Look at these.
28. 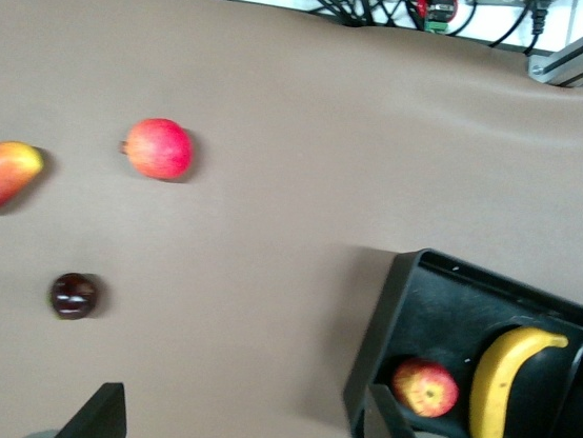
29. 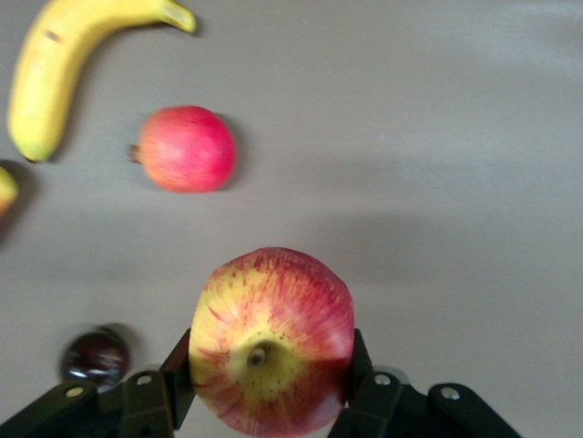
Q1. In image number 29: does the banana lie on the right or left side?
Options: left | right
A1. left

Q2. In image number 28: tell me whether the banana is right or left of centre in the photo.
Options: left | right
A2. right

